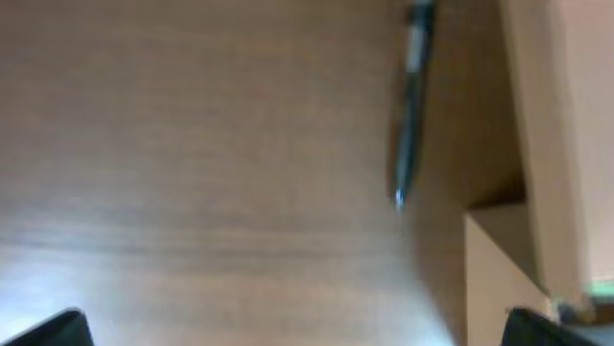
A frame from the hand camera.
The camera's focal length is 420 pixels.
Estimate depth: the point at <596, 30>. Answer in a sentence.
I'd estimate 17.5 centimetres.
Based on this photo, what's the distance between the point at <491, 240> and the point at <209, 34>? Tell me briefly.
About 19.4 centimetres, straight-line.
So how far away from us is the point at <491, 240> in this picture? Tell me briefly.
Maybe 23.2 centimetres.
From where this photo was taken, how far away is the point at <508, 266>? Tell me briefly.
Looks like 21.2 centimetres.
